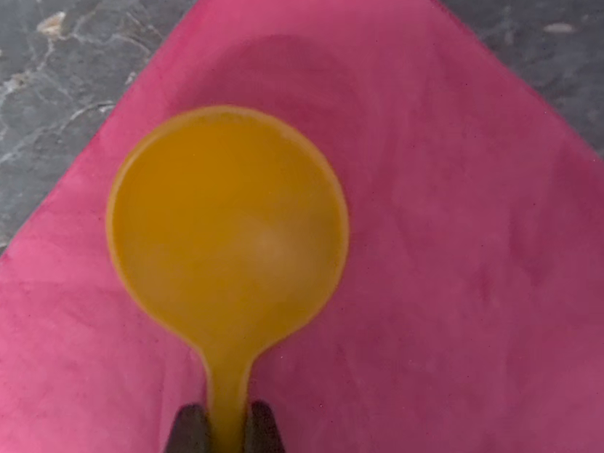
the point at (397, 226) z-depth ... 95 millimetres.
the point at (593, 274) depth (from camera) ... 96 millimetres.
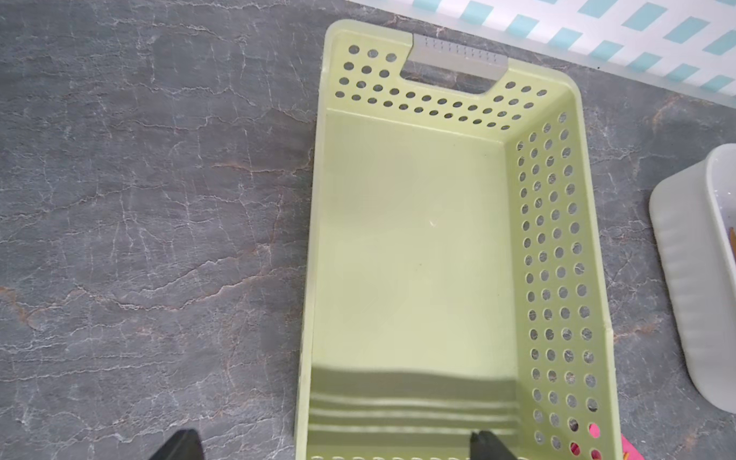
the point at (612, 448) z-depth ... 243 millimetres.
the point at (49, 21) depth (from camera) ... 280 millimetres.
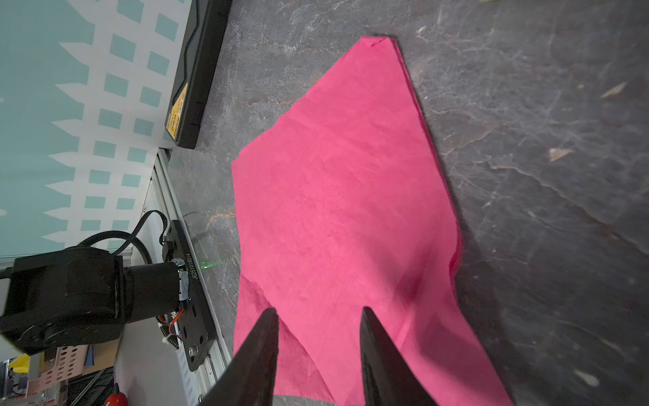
the point at (575, 342) z-depth ... 82 millimetres.
the point at (289, 235) depth (from camera) ... 186 millimetres.
